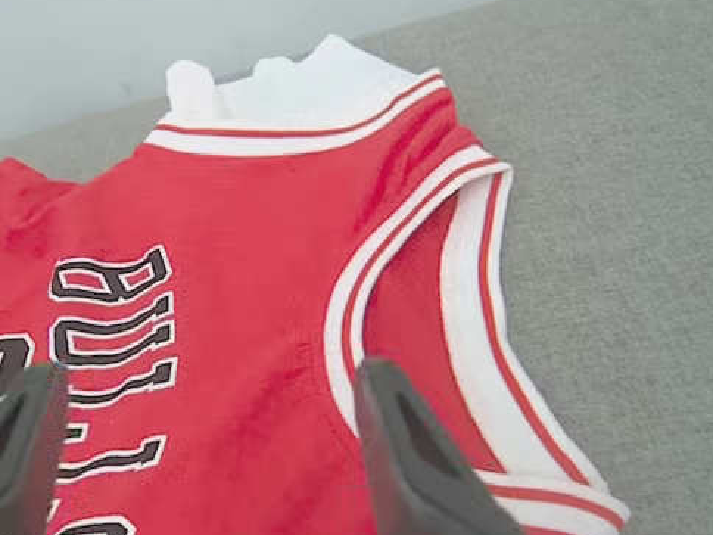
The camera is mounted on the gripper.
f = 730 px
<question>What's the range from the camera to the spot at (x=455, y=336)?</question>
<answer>About 259 millimetres from the camera.</answer>
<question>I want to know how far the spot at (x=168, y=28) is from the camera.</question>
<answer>I'd say 569 millimetres.</answer>
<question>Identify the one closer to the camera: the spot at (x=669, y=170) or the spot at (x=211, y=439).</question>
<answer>The spot at (x=211, y=439), by the look of it.</answer>
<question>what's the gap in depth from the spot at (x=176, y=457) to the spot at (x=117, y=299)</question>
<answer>by 61 millimetres</answer>
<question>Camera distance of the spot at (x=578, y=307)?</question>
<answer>The spot at (x=578, y=307) sits about 263 millimetres away.</answer>
